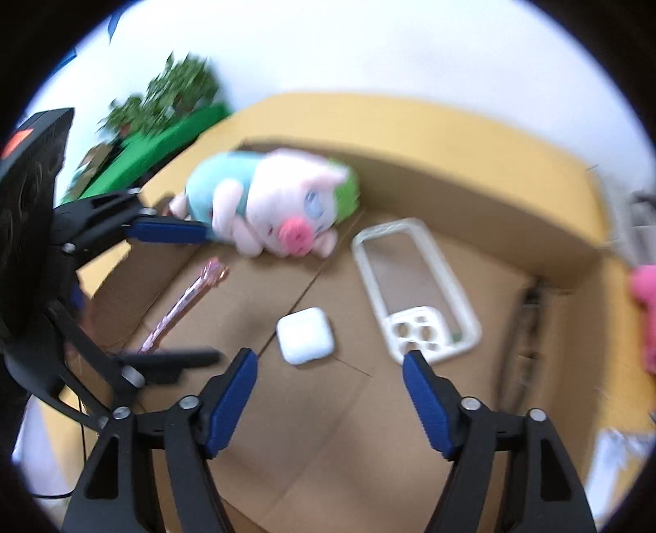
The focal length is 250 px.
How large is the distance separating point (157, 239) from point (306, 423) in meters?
0.177

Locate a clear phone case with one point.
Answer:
(414, 293)

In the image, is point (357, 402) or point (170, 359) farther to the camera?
point (357, 402)

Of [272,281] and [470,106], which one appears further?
[470,106]

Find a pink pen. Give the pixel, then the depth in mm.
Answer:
(185,304), 256 mm

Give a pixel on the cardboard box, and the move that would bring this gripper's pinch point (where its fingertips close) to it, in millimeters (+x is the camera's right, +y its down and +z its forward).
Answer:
(472, 213), offset (149, -109, 100)

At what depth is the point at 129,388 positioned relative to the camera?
82 mm

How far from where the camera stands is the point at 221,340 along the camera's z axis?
22.5 centimetres

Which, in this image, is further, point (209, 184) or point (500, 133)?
point (500, 133)

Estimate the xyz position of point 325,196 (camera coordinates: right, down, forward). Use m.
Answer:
(-0.004, -0.084, 0.237)

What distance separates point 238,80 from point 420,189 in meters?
1.057

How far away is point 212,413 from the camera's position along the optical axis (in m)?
0.066

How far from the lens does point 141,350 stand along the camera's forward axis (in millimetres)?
229

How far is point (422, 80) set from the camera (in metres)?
0.511

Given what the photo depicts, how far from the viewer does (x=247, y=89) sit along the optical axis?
0.802 meters

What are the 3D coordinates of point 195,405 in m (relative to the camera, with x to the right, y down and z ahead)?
(-0.044, 0.040, 0.067)

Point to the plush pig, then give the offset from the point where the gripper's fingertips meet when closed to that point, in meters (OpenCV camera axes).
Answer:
[279, 209], offset (-0.048, -0.105, 0.097)

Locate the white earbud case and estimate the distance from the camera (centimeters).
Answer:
[306, 335], 20.6 centimeters

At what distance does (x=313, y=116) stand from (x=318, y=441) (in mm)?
661

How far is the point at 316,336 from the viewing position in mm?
204

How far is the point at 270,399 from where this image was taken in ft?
0.626

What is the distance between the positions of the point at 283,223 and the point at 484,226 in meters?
0.210
